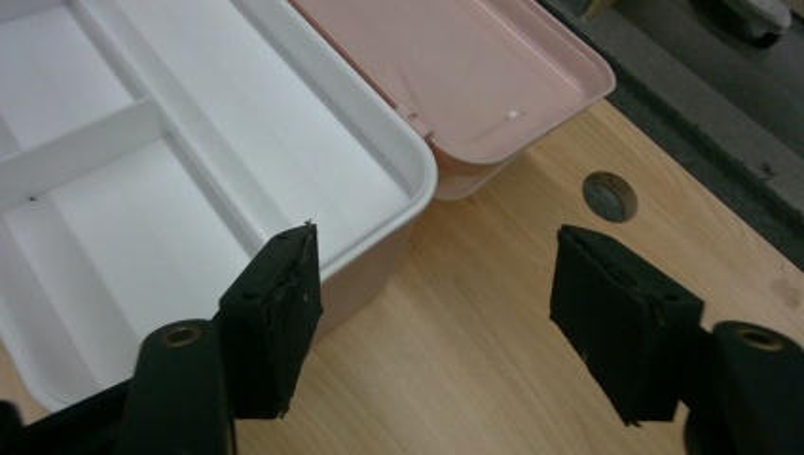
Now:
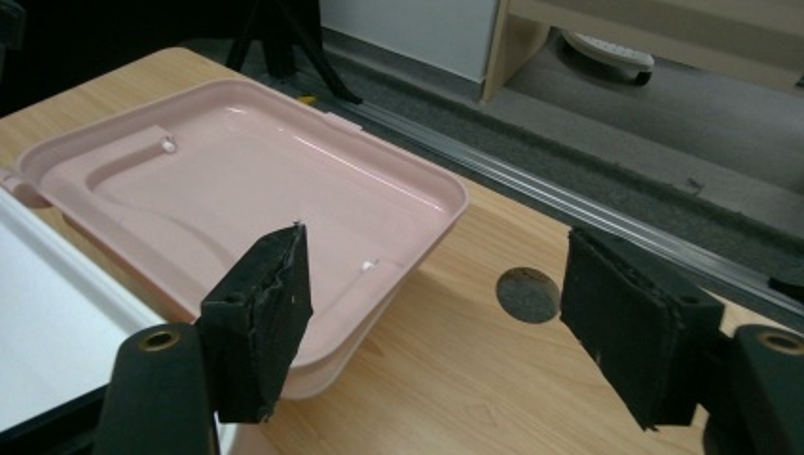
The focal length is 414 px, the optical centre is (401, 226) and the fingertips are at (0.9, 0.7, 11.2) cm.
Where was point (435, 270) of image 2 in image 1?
[536, 152]
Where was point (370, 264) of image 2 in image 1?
[517, 114]
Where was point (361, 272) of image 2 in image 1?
[506, 119]
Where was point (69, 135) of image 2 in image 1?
out of view
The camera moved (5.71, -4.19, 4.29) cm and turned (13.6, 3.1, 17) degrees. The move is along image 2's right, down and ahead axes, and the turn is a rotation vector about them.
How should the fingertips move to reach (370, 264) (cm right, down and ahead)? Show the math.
Match in image 1: (517, 114)
Lens distortion: small
Corrected for the turn = (517, 114) rotated by (-13.6, -3.1, -17) degrees = (467, 190)
Disparity in x = 467 - 370 = 97 px
Pixels from centre = 467 - 401 = 66 px
Depth = (focal length * move right - pixels from centre * move ahead) / disparity = (414 * 5.71 - 66 * 4.29) / 97 = (2363.94 - 283.14) / 97 = 2080.8 / 97 = 21.5 cm
Right of the camera = (x - centre x) * depth / focal length = (370 - 401) * 21.5 / 414 = -1.6 cm
Down from the camera = (y - centre y) * depth / focal length = (264 - 226) * 21.5 / 414 = 2.0 cm
From the fingertips = (right, down, depth) - fingertips = (-1.6, 2.0, 21.5) - (0.9, 0.7, 11.2) = (-2.5, 1.3, 10.3) cm
Between the fingers? no
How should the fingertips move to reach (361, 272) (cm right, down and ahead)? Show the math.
Match in image 1: (506, 119)
Lens distortion: small
Corrected for the turn = (506, 119) rotated by (-13.6, -3.1, -17) degrees = (459, 198)
Disparity in x = 459 - 361 = 98 px
Pixels from centre = 459 - 401 = 58 px
Depth = (focal length * move right - pixels from centre * move ahead) / disparity = (414 * 5.71 - 58 * 4.29) / 98 = (2363.94 - 248.82) / 98 = 2115.12 / 98 = 21.6 cm
Right of the camera = (x - centre x) * depth / focal length = (361 - 401) * 21.6 / 414 = -2.1 cm
Down from the camera = (y - centre y) * depth / focal length = (272 - 226) * 21.6 / 414 = 2.4 cm
From the fingertips = (right, down, depth) - fingertips = (-2.1, 2.4, 21.6) - (0.9, 0.7, 11.2) = (-3.0, 1.7, 10.4) cm
Between the fingers? no
